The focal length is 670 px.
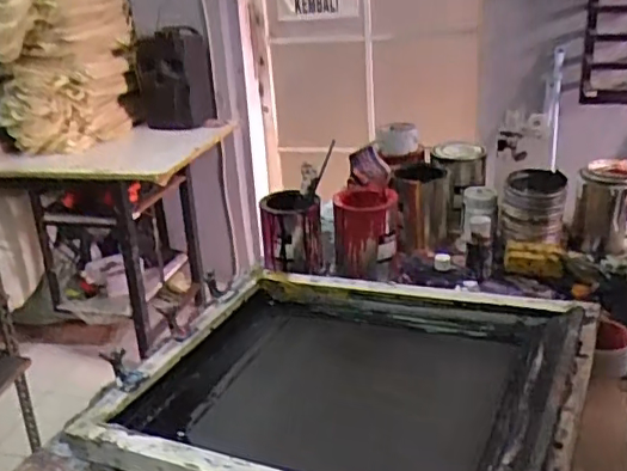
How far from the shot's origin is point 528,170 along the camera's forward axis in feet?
4.181

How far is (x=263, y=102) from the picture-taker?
2852 millimetres

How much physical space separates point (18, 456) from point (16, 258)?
2.291ft

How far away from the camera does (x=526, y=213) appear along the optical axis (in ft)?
4.008

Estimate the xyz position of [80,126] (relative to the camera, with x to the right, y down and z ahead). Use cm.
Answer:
(-83.2, -39.0, 237.1)

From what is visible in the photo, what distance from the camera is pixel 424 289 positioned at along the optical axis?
1.046 meters

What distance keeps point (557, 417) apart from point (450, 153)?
2.320ft

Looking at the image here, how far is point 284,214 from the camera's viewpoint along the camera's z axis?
1154 mm

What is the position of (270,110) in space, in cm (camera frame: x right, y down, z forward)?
(-18.7, -54.3, 291.5)

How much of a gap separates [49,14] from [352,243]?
161.8cm

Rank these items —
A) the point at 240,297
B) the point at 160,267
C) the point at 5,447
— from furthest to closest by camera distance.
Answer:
1. the point at 160,267
2. the point at 5,447
3. the point at 240,297

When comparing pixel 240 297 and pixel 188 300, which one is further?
pixel 188 300

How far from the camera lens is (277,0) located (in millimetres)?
2631

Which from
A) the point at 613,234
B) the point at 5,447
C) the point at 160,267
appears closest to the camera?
the point at 613,234

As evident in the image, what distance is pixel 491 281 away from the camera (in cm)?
116.2

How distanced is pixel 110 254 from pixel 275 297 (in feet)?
5.489

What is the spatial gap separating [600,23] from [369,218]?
1.782 meters

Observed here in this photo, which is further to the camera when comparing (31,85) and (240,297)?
(31,85)

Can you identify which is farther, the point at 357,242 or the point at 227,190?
the point at 227,190

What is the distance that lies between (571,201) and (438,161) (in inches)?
10.25

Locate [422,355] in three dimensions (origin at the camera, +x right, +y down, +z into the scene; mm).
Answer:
(159, 176, 988)

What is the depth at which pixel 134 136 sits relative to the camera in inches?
98.77

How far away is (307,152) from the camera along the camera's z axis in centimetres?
289.6
